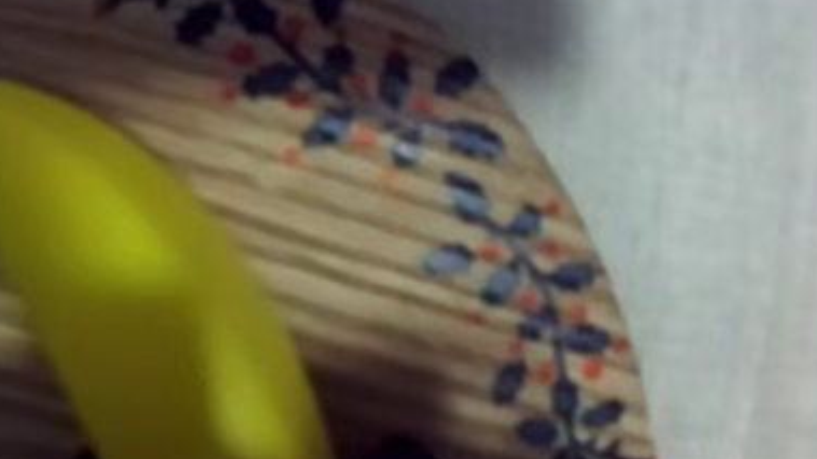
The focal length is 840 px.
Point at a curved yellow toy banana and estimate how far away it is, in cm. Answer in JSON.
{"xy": [147, 307], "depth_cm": 10.7}
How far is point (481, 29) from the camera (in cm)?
13.0
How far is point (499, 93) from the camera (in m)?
0.12
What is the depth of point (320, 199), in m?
0.12
